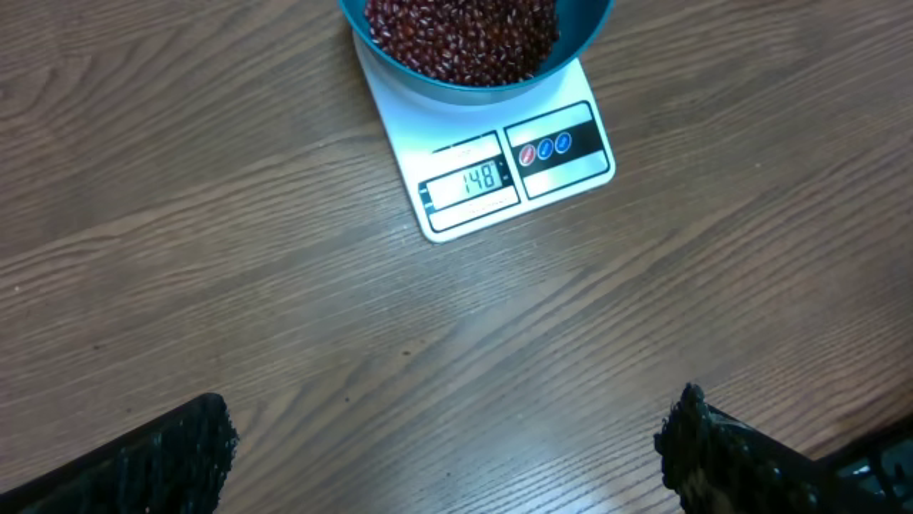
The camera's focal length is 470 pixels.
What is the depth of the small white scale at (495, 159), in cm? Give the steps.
Real size ≈ 15.2 cm
Edges: (391, 143), (584, 73)
Apparent size = sqrt((584 - 391)^2 + (143 - 73)^2) = 205 px
Distance from the camera = focal length * real size / apparent size = 470 * 15.2 / 205 = 34.8 cm
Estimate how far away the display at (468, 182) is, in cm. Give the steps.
Real size ≈ 5.2 cm
Edges: (431, 196), (499, 172)
Apparent size = sqrt((499 - 431)^2 + (196 - 172)^2) = 72 px
Distance from the camera = focal length * real size / apparent size = 470 * 5.2 / 72 = 33.9 cm
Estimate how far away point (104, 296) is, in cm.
32.4
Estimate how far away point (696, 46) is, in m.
0.375
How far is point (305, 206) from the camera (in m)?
0.340
